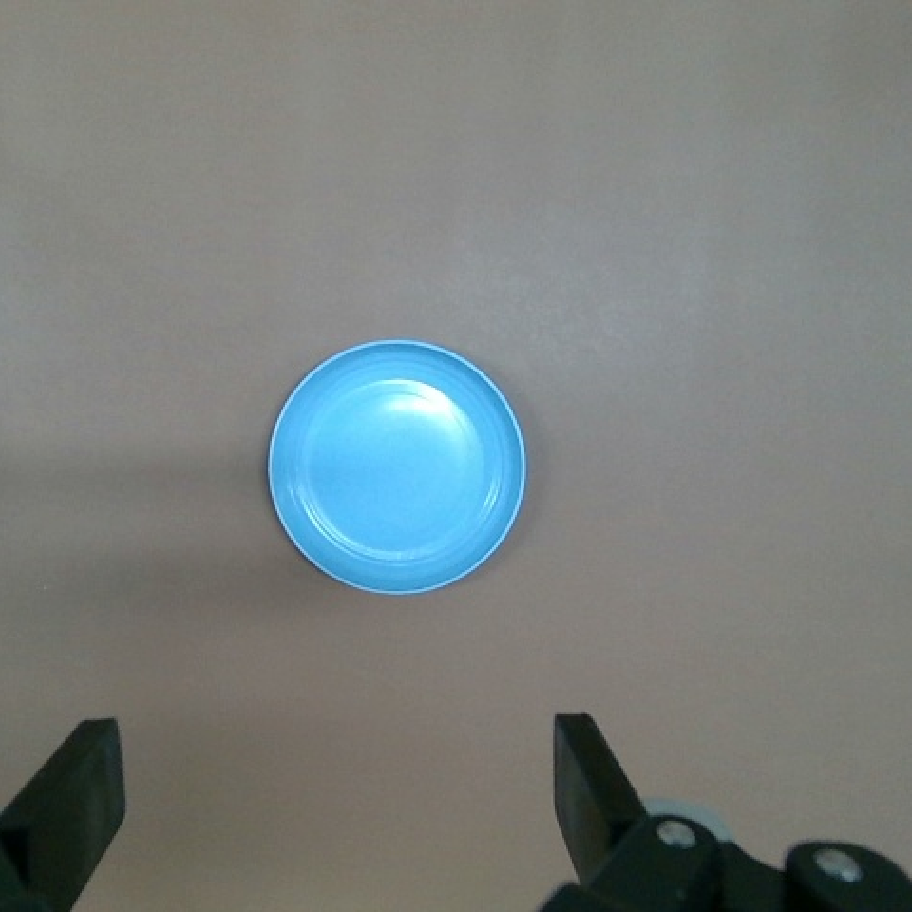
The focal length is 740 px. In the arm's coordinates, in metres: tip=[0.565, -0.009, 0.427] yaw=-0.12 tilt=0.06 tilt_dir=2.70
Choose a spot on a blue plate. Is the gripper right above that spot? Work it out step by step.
Blue plate: pixel (398, 464)
Where the gripper would land: (399, 481)
Error right in the image ≈ -0.001 m
Error up in the image ≈ 0.014 m
Image right, in the arm's axes = (cos(yaw), sin(yaw)) = (cos(-0.12), sin(-0.12)) = (0.993, -0.120)
Image up, in the arm's axes = (-sin(yaw), cos(yaw)) = (0.120, 0.993)
Move = error right × image right + error up × image up = -0.001 × (0.993, -0.120) + 0.014 × (0.120, 0.993) = (0.001, 0.014) m
Goal = tip + move = (0.565, -0.009) + (0.001, 0.014) = (0.566, 0.005) m
Length of the move = √(0.001² + 0.014²) = 0.014 m
Lined up (within 0.02 m)? 0.014 < 0.02, so yes
